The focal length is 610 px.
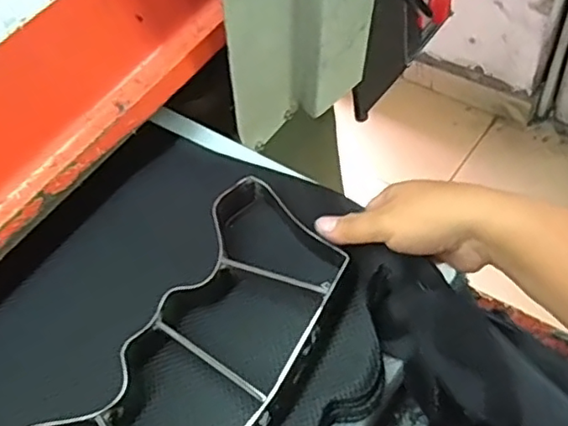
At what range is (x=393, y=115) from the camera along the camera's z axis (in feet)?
6.86

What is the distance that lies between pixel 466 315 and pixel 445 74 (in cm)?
161.9

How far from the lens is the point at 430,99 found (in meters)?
2.04

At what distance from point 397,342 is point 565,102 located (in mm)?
1611

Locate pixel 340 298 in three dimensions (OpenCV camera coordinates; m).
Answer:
(0.043, 0.065, 0.455)

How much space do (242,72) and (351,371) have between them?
30.4 cm

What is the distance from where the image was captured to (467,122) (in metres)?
1.84

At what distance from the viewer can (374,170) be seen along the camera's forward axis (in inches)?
77.46

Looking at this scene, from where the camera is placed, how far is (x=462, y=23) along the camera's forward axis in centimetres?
172.5

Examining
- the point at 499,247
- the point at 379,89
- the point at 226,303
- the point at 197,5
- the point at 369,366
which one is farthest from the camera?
the point at 379,89

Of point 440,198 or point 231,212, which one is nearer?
point 440,198

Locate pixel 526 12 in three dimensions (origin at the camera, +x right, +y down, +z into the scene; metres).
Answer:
(0.637, -0.527, 1.560)

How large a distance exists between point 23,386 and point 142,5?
341mm

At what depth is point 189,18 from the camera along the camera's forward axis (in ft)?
1.88

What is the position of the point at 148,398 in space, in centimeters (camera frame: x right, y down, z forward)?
(-9.9, 13.7, 45.1)

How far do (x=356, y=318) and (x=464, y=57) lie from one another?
1.56 metres

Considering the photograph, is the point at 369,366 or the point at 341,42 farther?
the point at 341,42

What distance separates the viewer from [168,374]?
0.46m

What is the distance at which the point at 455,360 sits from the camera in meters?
0.42

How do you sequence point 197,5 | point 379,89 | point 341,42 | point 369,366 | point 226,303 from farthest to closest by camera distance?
point 379,89 > point 341,42 > point 197,5 > point 226,303 > point 369,366

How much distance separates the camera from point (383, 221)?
1.381ft

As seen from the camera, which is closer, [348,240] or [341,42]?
[348,240]

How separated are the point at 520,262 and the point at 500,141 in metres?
1.65
